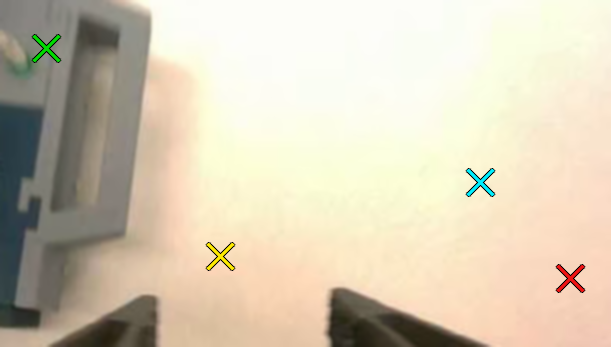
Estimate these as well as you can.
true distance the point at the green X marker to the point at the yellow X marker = 163 mm
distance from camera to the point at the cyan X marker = 452 mm
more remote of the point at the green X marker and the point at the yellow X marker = The point at the yellow X marker
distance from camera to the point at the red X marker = 448 mm
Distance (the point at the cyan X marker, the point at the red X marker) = 84 mm
